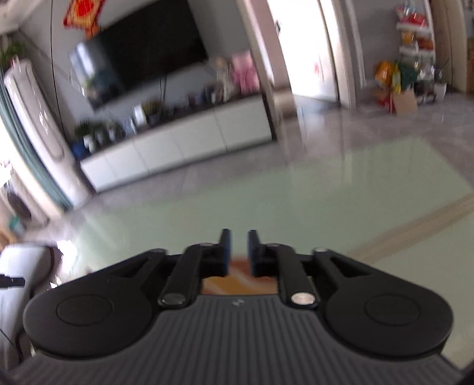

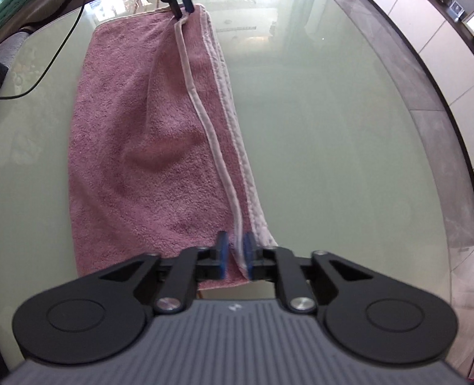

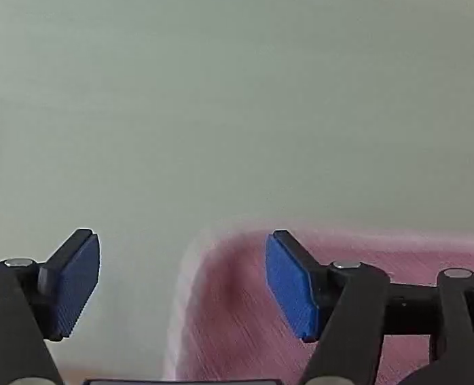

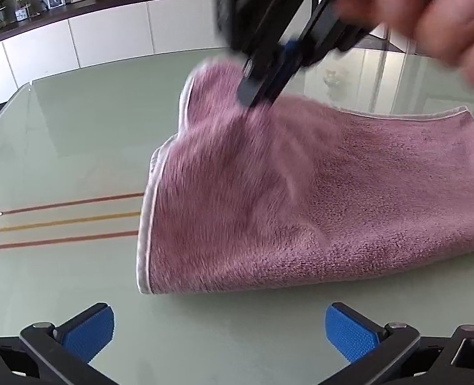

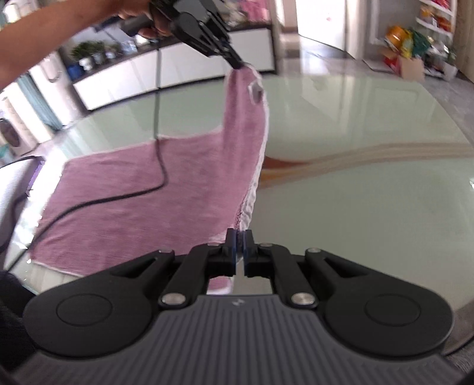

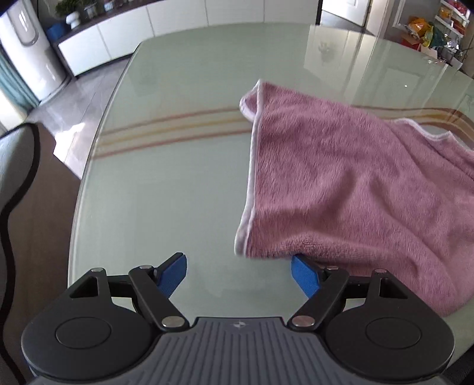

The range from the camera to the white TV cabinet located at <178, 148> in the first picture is 1.88 metres.
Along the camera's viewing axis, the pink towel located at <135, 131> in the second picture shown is 0.16 metres out.
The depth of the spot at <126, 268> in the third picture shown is 0.21 metres.
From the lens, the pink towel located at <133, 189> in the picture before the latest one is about 0.42 metres away.
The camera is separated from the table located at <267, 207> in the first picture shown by 0.53 metres.
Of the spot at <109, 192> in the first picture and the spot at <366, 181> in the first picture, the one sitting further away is the spot at <109, 192> in the first picture.
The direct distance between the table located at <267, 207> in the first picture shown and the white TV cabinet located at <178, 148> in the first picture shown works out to 1.53 metres.
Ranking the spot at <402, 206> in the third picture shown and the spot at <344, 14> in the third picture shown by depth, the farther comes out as the spot at <344, 14> in the third picture shown.
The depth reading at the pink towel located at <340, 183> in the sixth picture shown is 0.18 metres.
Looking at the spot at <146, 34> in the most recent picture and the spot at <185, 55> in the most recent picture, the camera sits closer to the spot at <185, 55> in the most recent picture.
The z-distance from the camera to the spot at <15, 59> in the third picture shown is 0.24 metres.
